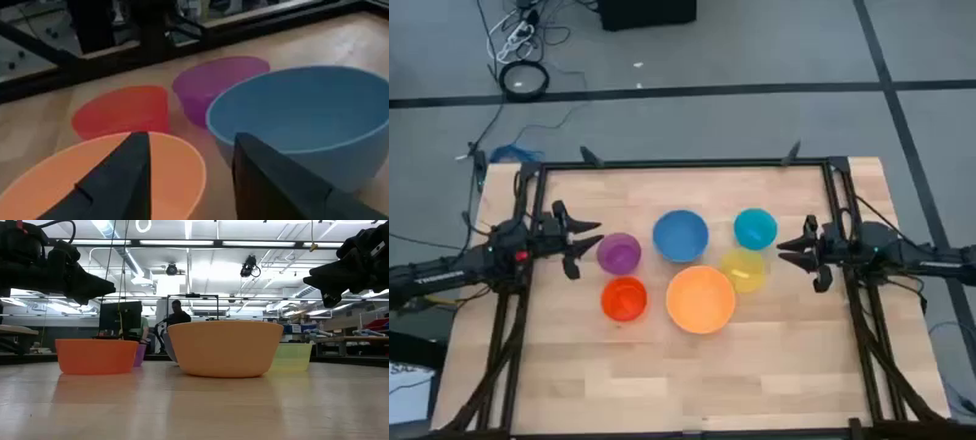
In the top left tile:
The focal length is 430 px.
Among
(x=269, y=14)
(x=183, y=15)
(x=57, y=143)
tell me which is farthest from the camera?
(x=269, y=14)

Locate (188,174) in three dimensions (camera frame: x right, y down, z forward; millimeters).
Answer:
(-6, 50, 342)

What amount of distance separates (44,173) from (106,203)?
0.316m

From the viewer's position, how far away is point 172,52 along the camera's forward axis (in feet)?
2.451

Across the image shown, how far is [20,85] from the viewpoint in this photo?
2.426 ft

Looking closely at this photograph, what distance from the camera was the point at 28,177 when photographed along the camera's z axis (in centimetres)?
35.3

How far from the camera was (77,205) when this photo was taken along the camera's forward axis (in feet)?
0.222

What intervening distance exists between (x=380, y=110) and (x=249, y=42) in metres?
0.404

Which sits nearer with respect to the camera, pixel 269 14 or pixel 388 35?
pixel 388 35

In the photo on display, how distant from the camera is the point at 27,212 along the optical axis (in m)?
0.339

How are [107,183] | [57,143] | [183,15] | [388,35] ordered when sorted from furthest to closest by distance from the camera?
1. [183,15]
2. [388,35]
3. [57,143]
4. [107,183]

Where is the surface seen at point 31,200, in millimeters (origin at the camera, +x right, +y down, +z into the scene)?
(-136, 75, 348)

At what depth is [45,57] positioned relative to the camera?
0.726 m

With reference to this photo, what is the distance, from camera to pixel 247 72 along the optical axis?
0.563m

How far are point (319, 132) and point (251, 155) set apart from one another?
341 millimetres

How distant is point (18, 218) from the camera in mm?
329

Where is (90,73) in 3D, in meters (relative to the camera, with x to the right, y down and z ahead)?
(-0.184, -0.064, 0.740)

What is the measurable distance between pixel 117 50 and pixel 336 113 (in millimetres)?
523

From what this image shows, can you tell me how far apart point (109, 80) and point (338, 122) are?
42.2 cm

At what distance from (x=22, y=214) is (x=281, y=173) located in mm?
303

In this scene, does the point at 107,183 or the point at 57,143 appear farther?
the point at 57,143

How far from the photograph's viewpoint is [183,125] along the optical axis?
0.522 meters

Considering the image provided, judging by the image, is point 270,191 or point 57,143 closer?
point 270,191
